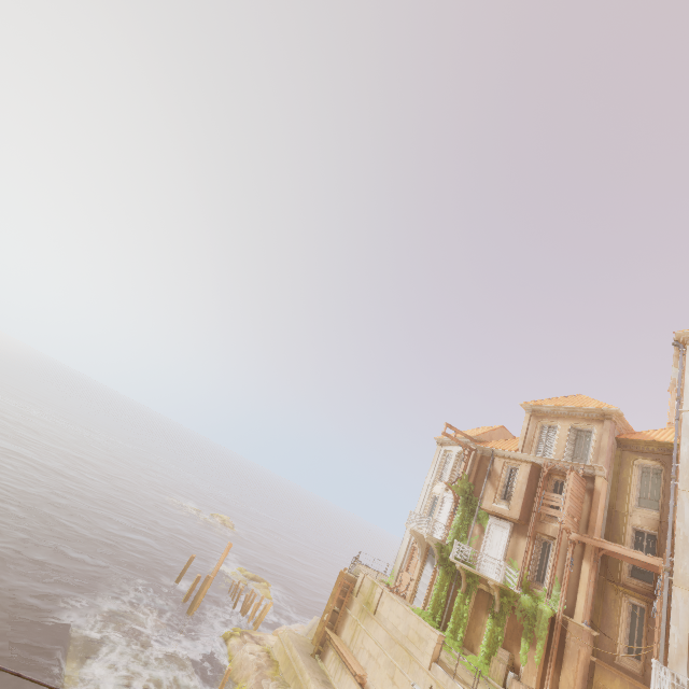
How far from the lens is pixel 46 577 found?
2353cm

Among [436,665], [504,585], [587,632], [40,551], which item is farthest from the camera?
[40,551]

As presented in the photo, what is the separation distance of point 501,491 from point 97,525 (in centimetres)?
3949

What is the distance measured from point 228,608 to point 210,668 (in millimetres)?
9885

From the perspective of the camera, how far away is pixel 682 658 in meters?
12.4

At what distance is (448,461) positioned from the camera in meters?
30.7

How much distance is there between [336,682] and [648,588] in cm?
1801

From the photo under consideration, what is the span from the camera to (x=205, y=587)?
2683cm

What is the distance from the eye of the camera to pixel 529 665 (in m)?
18.1

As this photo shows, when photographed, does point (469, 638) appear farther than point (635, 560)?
Yes

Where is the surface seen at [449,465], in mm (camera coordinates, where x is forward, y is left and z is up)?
(30016, -9145, -10552)

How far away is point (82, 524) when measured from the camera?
112ft

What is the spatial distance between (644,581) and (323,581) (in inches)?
2208

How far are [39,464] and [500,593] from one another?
55.2 metres

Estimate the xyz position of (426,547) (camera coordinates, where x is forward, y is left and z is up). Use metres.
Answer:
(26.97, -6.45, -15.89)

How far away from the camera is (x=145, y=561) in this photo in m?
33.6

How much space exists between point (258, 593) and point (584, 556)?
108ft

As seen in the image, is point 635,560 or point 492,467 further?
point 492,467

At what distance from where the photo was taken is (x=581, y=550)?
19.5m

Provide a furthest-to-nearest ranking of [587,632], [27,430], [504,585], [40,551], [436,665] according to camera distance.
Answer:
[27,430] → [40,551] → [504,585] → [587,632] → [436,665]

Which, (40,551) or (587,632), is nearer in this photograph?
(587,632)

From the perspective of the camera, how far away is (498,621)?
789 inches

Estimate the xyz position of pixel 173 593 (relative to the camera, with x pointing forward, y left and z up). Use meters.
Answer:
(30.23, 14.98, -21.87)
